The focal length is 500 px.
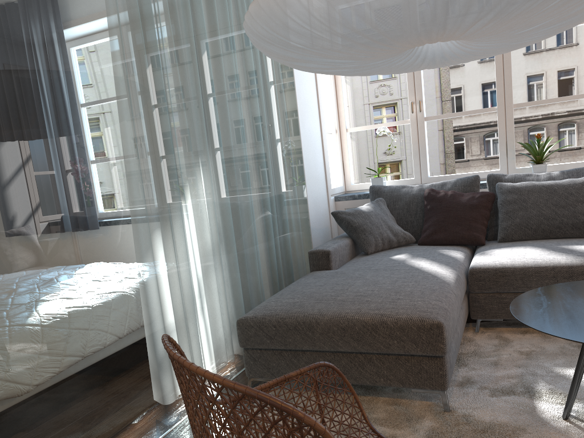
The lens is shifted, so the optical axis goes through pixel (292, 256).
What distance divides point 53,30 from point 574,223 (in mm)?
3029

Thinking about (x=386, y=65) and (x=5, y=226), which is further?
(x=386, y=65)

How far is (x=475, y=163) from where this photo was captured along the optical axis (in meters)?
56.5

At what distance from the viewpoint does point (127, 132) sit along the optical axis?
2046 millimetres

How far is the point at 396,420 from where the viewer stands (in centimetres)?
208

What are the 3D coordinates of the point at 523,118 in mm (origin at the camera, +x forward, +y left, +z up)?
(52872, -24244, 14469)

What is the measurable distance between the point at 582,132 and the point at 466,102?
12128 millimetres

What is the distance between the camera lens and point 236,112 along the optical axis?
9.42ft

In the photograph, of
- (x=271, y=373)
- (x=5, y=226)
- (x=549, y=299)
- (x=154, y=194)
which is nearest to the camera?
(x=5, y=226)

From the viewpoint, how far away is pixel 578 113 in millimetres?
49618

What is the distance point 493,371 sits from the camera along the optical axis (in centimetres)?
242

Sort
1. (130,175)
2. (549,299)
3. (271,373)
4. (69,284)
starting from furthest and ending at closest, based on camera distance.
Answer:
(271,373) > (130,175) > (549,299) > (69,284)

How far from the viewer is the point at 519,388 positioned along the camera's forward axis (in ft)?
7.28

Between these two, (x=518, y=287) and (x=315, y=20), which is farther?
(x=518, y=287)

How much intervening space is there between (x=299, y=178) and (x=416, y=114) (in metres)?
1.32

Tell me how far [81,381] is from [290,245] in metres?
1.91

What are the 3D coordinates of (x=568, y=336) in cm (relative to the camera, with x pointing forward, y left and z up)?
(153, -84, -24)

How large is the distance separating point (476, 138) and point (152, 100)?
59.2 meters

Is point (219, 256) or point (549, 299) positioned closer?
point (549, 299)

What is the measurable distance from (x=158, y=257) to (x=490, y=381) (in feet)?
5.25

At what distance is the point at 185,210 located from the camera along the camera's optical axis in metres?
2.38

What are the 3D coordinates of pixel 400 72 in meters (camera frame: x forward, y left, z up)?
(2.31, -0.50, 0.85)

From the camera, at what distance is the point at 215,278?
2.61 m
